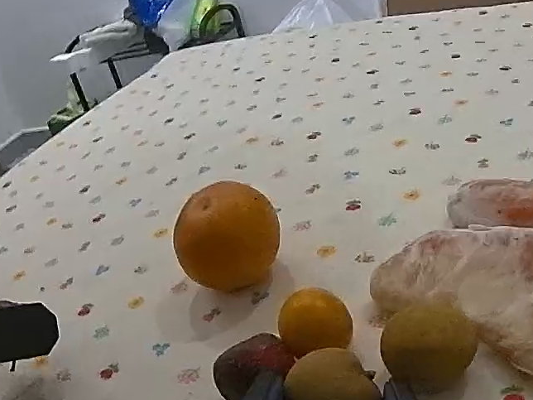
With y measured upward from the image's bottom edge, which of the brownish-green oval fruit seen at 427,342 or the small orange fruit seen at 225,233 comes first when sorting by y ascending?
the brownish-green oval fruit
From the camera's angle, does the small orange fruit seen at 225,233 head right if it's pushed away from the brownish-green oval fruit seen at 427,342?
no
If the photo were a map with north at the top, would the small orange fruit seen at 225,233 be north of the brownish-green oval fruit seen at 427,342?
yes
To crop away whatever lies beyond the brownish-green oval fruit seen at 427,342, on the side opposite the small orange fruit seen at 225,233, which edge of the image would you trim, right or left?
right
